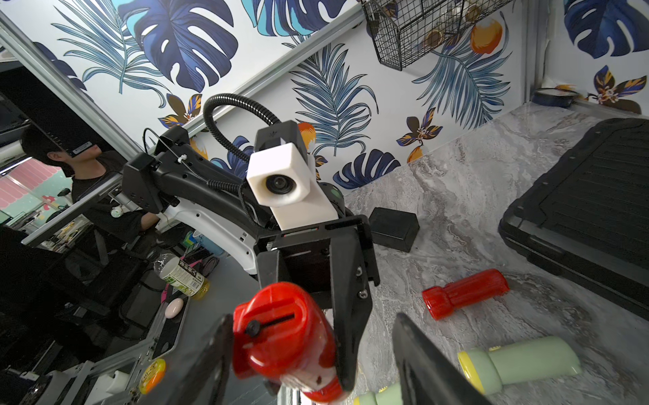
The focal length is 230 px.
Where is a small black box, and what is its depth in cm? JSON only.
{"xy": [393, 225], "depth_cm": 50.6}
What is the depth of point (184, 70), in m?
0.552
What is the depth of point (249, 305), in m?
0.101
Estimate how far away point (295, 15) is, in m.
0.514
